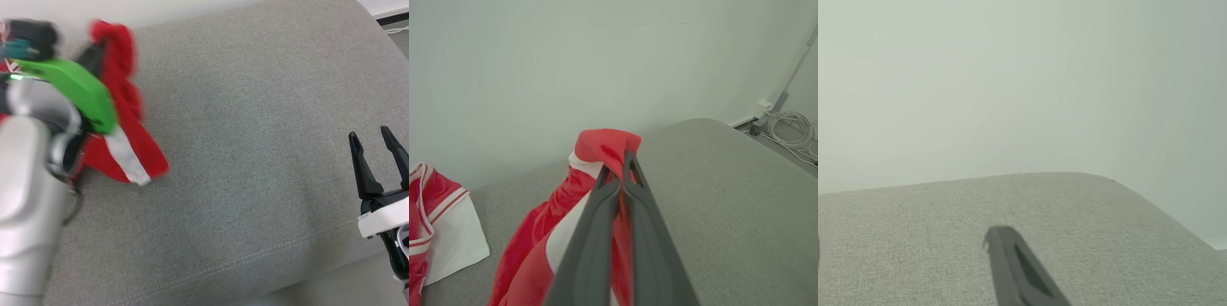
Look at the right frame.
3D distance between the spot at (1150, 8) and the spot at (965, 72):
270 mm.
depth to the spot at (965, 72):
652 mm.
the spot at (828, 240) vs the wall at pixel (888, 21) nearer:
The spot at (828, 240).
